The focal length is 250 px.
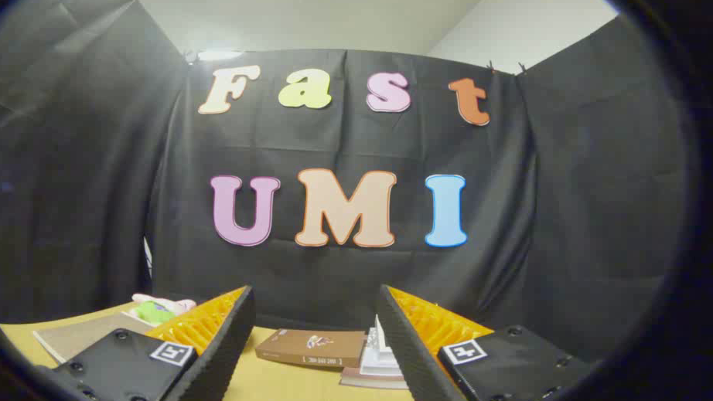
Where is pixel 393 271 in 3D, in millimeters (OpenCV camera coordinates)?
(144, 308, 924)

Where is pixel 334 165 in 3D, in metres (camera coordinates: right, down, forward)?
(-0.086, -0.159, 1.002)

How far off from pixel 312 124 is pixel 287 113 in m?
0.140

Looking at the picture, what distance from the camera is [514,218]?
0.921 m

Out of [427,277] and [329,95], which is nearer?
[427,277]

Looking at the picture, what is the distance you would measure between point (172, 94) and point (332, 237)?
3.838 feet

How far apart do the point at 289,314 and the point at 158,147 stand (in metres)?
1.065

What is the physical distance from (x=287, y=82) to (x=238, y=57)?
0.438m

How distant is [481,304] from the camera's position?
0.864m

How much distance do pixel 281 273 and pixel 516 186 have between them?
104.5cm

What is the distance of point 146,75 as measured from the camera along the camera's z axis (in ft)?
2.333

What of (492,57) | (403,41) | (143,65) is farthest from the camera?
(403,41)

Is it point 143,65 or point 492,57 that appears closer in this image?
point 143,65

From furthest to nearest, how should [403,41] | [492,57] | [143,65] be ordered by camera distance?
[403,41]
[492,57]
[143,65]

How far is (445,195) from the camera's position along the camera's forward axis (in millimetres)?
977

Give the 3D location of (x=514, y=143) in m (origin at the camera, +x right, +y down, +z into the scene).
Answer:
(0.735, -0.286, 0.975)

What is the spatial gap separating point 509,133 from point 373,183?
2.348ft

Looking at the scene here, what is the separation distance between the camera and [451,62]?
1.117 meters

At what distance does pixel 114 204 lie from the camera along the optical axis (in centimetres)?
65.0

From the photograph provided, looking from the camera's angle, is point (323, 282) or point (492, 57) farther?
point (492, 57)

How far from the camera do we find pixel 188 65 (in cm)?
102.8

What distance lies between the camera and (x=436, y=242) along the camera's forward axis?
0.939 metres

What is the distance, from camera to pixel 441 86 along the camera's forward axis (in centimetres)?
108.0
